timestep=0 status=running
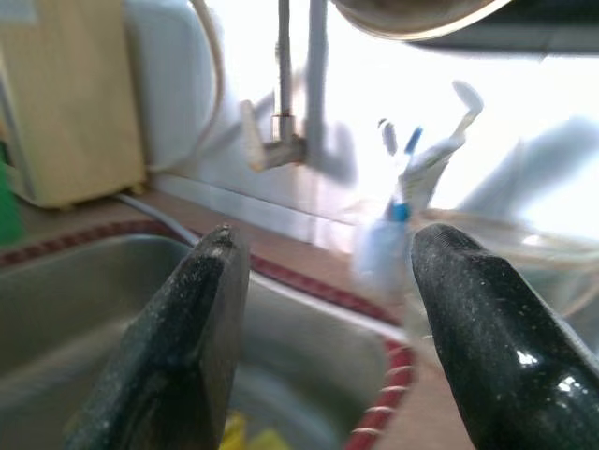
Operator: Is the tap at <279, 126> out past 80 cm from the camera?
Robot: no
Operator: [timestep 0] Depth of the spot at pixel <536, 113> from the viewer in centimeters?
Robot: 28
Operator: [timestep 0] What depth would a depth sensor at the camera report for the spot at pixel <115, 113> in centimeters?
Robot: 52
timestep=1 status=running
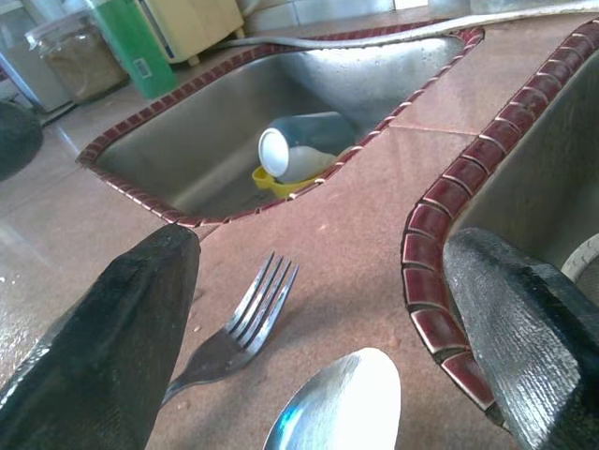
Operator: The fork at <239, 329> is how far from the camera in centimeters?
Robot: 16
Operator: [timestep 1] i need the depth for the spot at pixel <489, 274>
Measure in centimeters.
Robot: 8
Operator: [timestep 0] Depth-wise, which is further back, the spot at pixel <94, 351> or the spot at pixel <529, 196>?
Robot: spot at pixel <94, 351>
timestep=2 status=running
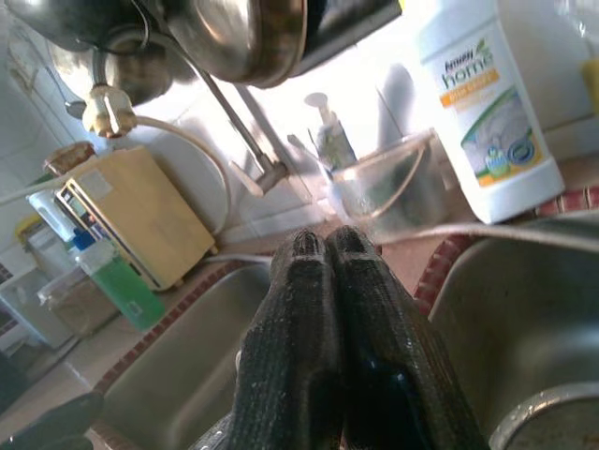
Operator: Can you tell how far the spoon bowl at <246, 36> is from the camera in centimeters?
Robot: 40
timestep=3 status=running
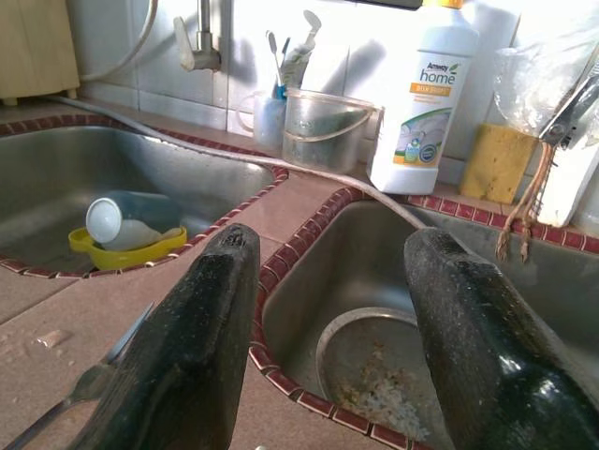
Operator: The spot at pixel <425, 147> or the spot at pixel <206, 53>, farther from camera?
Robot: spot at pixel <206, 53>
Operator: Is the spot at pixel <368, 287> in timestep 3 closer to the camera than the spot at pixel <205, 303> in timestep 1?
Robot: no
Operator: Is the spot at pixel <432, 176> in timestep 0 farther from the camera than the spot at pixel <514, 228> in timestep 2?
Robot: no
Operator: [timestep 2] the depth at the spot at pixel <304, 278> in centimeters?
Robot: 7
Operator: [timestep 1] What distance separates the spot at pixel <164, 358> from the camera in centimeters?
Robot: 7
